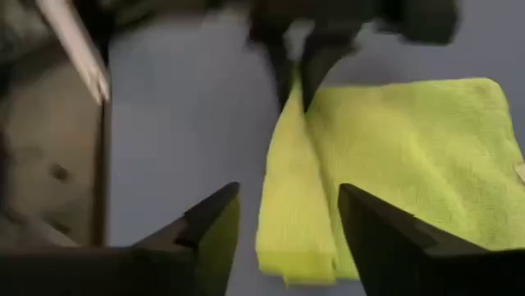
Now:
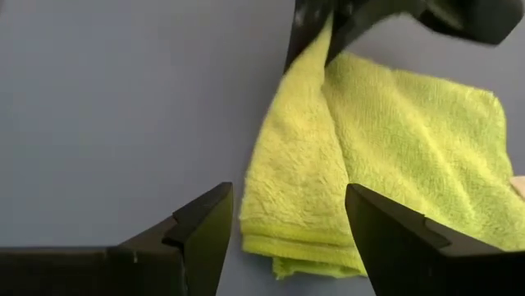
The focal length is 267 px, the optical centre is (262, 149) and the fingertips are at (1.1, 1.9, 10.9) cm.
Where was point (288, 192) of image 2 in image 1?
[285, 224]
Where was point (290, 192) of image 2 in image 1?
[287, 224]
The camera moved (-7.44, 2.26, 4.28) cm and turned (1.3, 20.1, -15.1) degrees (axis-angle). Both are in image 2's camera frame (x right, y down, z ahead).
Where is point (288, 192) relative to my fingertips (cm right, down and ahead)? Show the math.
Match in image 1: (285, 224)
Lens distortion: small
Without the rotation = (285, 224) rotated by (-1.3, -20.1, 15.1) degrees = (168, 225)
Shift in x = 168 - 288 = -120 px
Pixels from centre = 168 - 262 = -94 px
Depth = (focal length × move right - pixels from centre × move ahead) / shift = (267 × (-7.44) - (-94) × 4.28) / (-120) = (-1986.48 - (-402.32)) / (-120) = -1584.16 / (-120) = 13.2 cm
Right of the camera = (x - centre x) × depth / focal length = (288 - 262) × 13.2 / 267 = 1.3 cm
Down from the camera = (y - centre y) × depth / focal length = (192 - 149) × 13.2 / 267 = 2.1 cm
From the fingertips = (right, down, depth) - fingertips = (1.3, 2.1, 13.2) - (1.1, 1.9, 10.9) = (0.2, 0.2, 2.3) cm
Between the fingers? no
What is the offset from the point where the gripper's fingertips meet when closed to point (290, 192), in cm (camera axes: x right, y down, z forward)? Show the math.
Match in image 1: (287, 224)
Lens distortion: small
Without the rotation = (287, 224) rotated by (-1.3, -20.1, 15.1) degrees = (170, 225)
Shift in x = 170 - 290 = -120 px
Pixels from centre = 170 - 262 = -92 px
Depth = (focal length × move right - pixels from centre × move ahead) / shift = (267 × (-7.44) - (-92) × 4.28) / (-120) = (-1986.48 - (-393.76)) / (-120) = -1592.72 / (-120) = 13.3 cm
Right of the camera = (x - centre x) × depth / focal length = (290 - 262) × 13.3 / 267 = 1.4 cm
Down from the camera = (y - centre y) × depth / focal length = (192 - 149) × 13.3 / 267 = 2.1 cm
From the fingertips = (right, down, depth) - fingertips = (1.4, 2.1, 13.3) - (1.1, 1.9, 10.9) = (0.3, 0.2, 2.4) cm
Between the fingers? no
